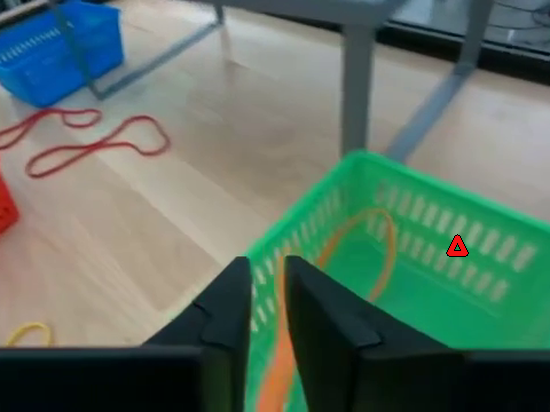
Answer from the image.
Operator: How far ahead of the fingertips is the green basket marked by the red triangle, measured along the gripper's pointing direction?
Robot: 7.3cm
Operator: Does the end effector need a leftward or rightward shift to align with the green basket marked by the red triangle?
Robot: right
